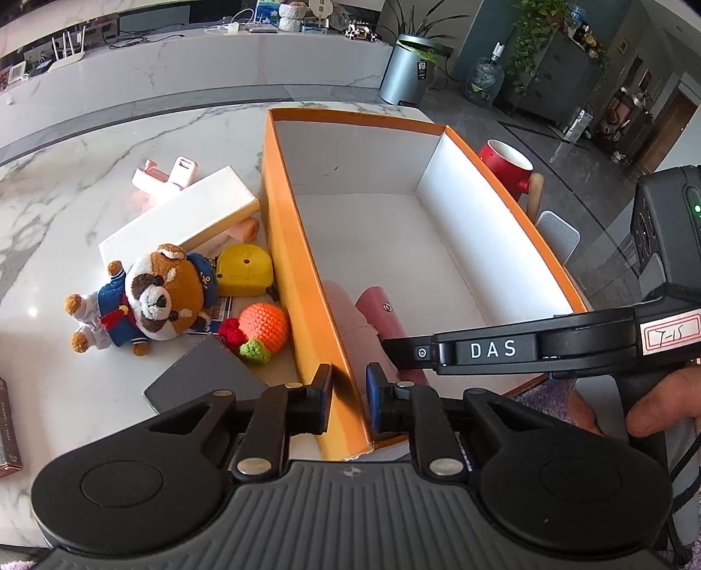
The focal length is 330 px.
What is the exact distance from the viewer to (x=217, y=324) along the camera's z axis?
246mm

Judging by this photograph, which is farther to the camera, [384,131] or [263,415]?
[384,131]

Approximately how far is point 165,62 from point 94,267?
144.4 cm

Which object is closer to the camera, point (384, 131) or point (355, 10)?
point (384, 131)

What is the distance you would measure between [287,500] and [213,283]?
20.6cm

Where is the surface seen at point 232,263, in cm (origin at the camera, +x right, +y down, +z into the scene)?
(-10.0, -2.4, 26.2)

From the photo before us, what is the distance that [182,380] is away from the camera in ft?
0.616

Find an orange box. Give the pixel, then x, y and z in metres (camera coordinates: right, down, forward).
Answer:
(302, 262), at (-0.026, -0.016, 0.175)

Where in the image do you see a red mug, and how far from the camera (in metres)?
(503, 164), 0.383 metres

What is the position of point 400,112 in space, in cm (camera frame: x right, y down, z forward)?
(9.9, -36.4, 58.6)

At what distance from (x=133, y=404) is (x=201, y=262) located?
12.1cm

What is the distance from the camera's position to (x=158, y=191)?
277mm

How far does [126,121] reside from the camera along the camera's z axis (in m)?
1.013

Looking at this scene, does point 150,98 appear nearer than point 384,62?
Yes

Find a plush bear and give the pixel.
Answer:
(148, 298)

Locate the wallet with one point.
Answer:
[381, 311]

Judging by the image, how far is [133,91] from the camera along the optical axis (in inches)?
42.20

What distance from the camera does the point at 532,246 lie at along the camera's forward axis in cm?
25.6

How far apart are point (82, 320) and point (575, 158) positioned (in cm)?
321.1

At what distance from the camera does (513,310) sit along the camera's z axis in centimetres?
28.5

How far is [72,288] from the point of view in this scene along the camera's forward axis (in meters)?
0.225
